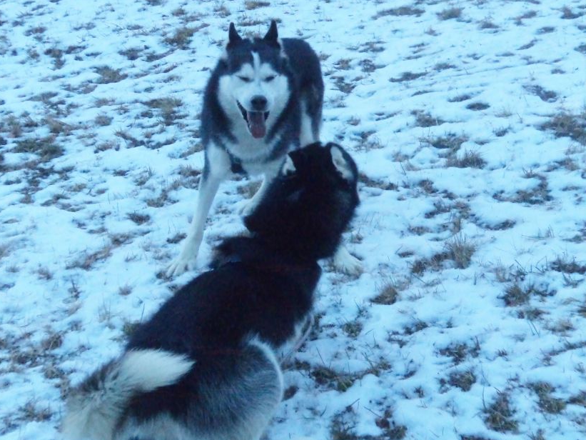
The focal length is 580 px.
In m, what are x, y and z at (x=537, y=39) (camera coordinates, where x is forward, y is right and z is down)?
(7.30, 3.12, -2.29)

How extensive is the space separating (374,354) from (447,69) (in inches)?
189

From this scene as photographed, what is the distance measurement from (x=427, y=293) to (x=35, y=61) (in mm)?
7399

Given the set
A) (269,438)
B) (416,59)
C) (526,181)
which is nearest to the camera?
(269,438)

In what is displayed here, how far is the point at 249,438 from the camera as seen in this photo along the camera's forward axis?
272cm

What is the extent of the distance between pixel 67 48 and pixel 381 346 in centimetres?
764

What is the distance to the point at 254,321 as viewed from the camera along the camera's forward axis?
9.55ft

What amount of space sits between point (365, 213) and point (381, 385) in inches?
75.1

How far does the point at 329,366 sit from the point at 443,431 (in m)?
0.79

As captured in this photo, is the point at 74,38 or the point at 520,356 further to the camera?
the point at 74,38

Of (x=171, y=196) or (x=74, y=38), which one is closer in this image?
(x=171, y=196)

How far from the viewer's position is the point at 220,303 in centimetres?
286

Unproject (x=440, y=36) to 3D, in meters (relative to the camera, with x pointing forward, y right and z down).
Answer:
(7.96, 2.05, -2.54)

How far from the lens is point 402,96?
6655 mm

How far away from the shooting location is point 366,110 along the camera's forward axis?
6.47 meters

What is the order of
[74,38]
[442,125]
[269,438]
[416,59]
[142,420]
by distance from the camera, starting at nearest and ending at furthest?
[142,420] < [269,438] < [442,125] < [416,59] < [74,38]

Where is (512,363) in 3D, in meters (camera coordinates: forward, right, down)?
(3.10, 1.17, 0.76)

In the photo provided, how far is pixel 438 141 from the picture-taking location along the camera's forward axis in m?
5.63

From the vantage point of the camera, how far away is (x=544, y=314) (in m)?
3.40

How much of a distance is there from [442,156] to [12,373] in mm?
3923

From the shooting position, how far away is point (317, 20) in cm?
922

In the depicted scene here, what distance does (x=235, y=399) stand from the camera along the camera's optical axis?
103 inches
